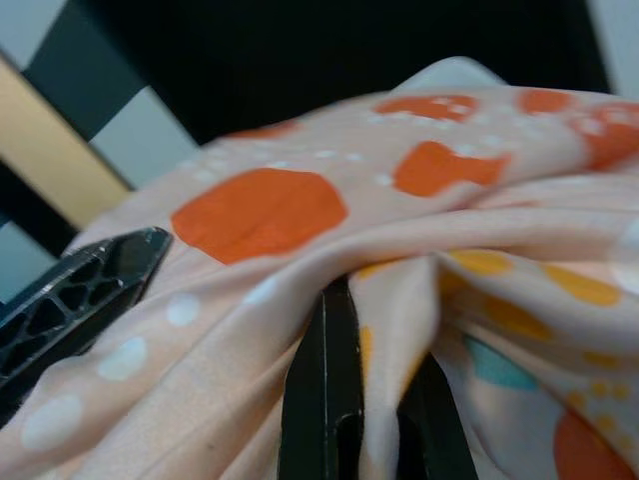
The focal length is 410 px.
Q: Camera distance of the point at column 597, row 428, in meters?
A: About 0.086 m.
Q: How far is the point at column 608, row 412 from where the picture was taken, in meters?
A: 0.083 m.
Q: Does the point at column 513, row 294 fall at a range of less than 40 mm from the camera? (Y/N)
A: N
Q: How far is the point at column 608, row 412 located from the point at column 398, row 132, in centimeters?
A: About 10.4 cm.
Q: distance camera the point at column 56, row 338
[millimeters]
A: 118 mm, roughly.
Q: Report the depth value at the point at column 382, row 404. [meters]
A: About 0.066 m from the camera.
